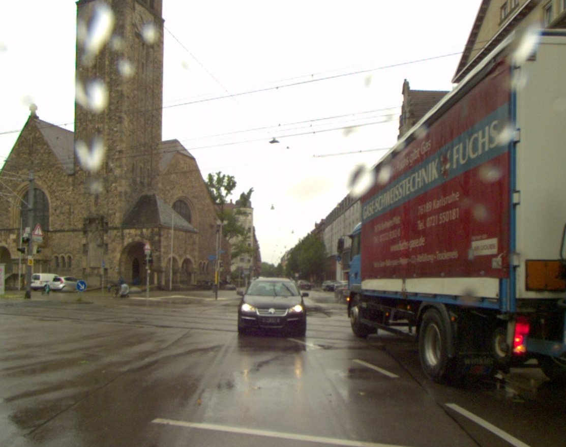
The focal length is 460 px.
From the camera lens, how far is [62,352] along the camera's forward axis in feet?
29.9

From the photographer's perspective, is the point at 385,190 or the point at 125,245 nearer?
the point at 385,190

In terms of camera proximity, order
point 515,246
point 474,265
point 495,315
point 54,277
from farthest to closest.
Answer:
point 54,277, point 474,265, point 495,315, point 515,246

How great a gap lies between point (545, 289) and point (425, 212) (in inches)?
105

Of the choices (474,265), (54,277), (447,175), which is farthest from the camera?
(54,277)

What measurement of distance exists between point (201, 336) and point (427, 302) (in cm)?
687

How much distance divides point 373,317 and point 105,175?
4690cm

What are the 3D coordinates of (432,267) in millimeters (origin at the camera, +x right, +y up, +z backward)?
(2017, -620, -6400)

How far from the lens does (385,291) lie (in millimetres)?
8668

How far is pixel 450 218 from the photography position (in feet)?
19.7

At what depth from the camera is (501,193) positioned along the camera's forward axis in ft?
15.7

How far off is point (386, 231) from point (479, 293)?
3.64 metres

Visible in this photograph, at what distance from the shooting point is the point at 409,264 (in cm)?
739

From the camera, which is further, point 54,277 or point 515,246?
point 54,277

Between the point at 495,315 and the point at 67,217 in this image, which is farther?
the point at 67,217

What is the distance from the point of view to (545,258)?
444 cm

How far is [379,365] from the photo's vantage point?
807cm

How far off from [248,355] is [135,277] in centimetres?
4502

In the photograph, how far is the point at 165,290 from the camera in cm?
4610

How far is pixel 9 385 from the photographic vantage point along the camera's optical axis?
6443 mm

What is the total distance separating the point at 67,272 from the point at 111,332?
1744 inches

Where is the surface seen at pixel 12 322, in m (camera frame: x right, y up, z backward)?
(-8.99, -3.25, -14.60)

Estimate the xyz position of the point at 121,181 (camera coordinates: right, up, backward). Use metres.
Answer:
(-17.51, 4.29, -49.93)
